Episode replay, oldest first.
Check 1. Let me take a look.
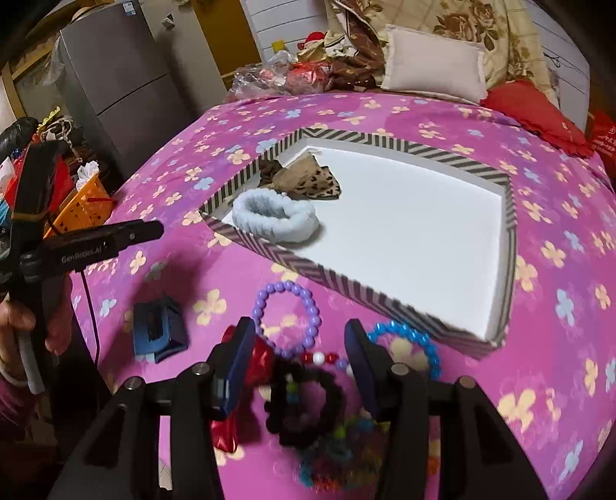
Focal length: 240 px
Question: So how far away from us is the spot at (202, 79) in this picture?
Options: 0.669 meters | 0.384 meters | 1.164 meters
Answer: 1.164 meters

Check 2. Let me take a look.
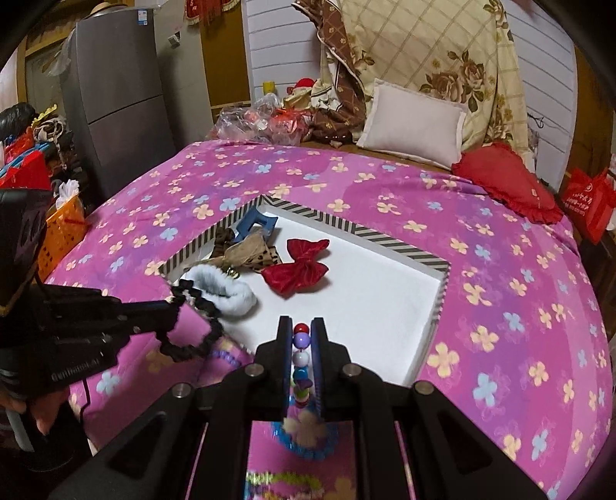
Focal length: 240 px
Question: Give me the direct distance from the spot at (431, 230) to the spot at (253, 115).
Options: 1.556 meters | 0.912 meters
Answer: 0.912 meters

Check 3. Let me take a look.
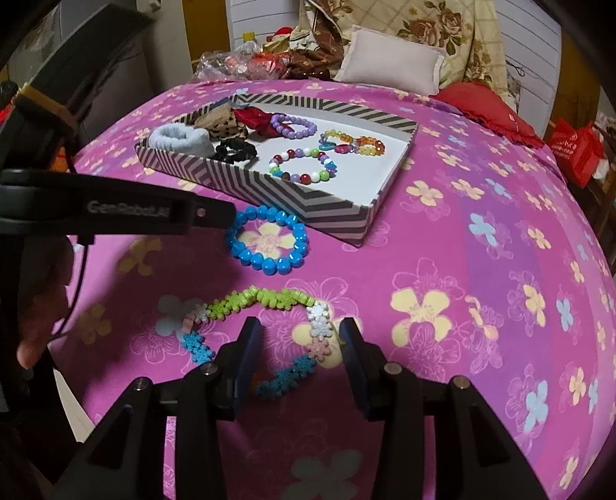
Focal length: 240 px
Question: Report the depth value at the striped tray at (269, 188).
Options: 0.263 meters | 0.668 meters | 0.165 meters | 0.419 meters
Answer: 0.165 meters

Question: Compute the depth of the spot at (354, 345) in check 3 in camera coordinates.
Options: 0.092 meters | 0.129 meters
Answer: 0.092 meters

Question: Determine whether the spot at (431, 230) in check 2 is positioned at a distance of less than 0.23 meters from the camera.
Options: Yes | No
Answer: No

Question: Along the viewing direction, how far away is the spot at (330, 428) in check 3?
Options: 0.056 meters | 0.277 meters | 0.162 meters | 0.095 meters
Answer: 0.095 meters

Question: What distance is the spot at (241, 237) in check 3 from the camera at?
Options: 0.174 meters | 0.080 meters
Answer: 0.174 meters

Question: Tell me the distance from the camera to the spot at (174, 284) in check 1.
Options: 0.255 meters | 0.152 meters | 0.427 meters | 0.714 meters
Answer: 0.255 meters

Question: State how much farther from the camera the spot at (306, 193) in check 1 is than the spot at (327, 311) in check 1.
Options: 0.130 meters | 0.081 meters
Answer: 0.081 meters

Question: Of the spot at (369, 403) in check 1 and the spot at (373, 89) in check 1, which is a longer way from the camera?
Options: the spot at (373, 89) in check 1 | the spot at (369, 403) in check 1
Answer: the spot at (373, 89) in check 1

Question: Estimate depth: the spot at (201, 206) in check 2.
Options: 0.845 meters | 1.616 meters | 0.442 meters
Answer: 0.442 meters

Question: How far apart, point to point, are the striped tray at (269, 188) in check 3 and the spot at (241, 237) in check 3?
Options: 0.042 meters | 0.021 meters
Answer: 0.042 meters

